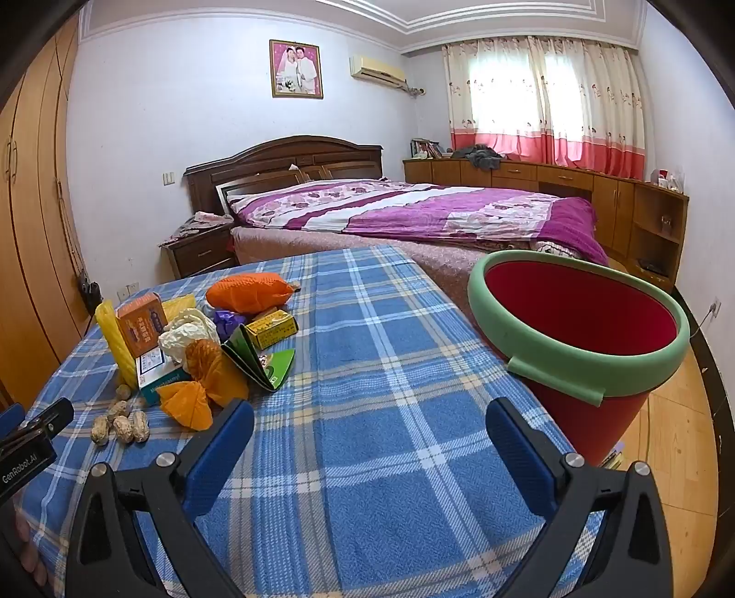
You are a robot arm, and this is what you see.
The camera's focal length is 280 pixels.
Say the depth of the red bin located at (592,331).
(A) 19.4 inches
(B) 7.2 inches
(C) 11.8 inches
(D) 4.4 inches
(C)
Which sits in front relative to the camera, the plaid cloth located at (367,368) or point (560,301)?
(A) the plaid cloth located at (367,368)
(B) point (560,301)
(A)
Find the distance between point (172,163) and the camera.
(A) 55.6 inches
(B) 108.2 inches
(A)
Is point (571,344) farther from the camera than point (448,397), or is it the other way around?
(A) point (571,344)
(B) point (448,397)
(A)
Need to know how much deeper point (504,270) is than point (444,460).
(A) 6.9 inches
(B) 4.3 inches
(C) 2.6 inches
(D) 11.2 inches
(A)
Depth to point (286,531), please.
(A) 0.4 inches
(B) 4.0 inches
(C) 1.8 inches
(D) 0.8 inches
(B)
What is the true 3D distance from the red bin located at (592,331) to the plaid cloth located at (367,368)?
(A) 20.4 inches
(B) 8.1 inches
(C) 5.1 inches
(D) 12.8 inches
(D)
